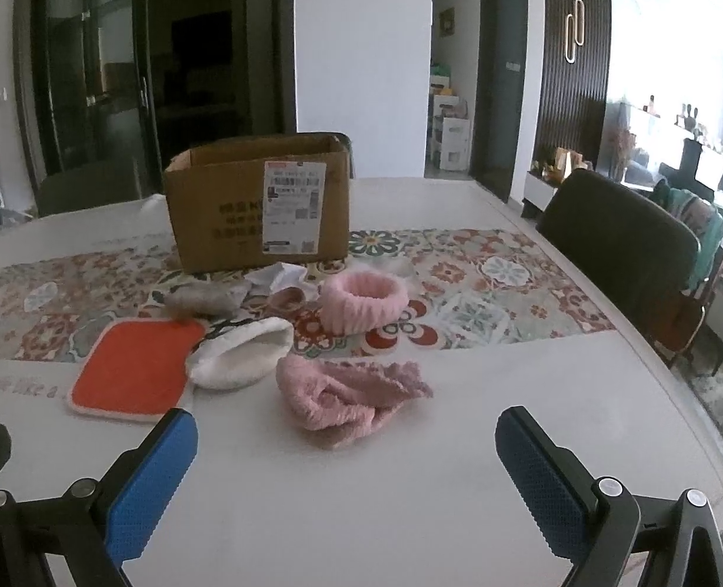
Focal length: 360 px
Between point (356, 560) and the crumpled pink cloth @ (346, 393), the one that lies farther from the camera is the crumpled pink cloth @ (346, 393).
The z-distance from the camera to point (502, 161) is three hundred eight centimetres.
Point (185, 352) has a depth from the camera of thirty-four centimetres.
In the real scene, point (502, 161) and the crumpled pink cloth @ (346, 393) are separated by three hundred thirty-eight centimetres, point to point.
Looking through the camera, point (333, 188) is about forty-four centimetres away.
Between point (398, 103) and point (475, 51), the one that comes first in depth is point (398, 103).
